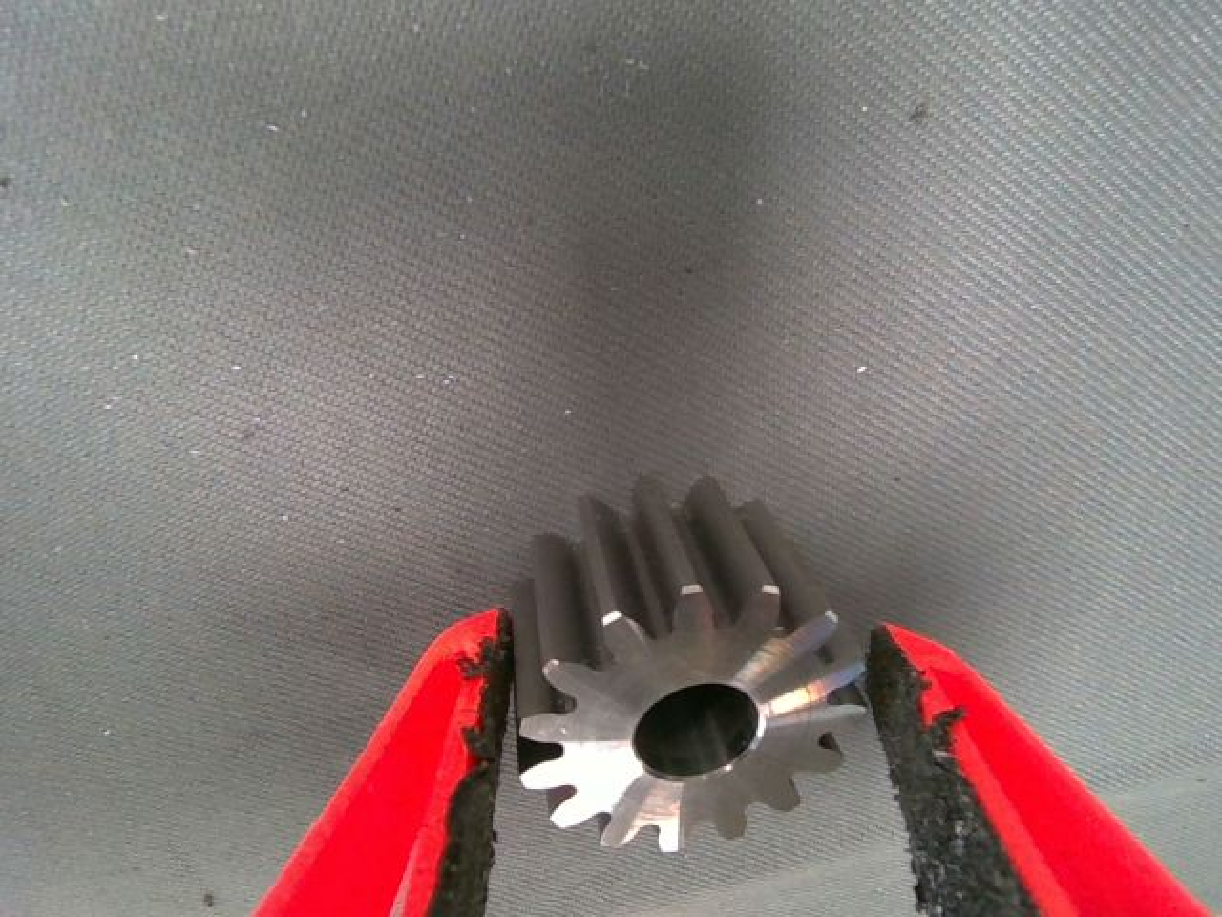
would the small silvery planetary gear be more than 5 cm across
No
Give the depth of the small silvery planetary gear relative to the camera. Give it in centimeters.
Somewhere near 7.9 cm.
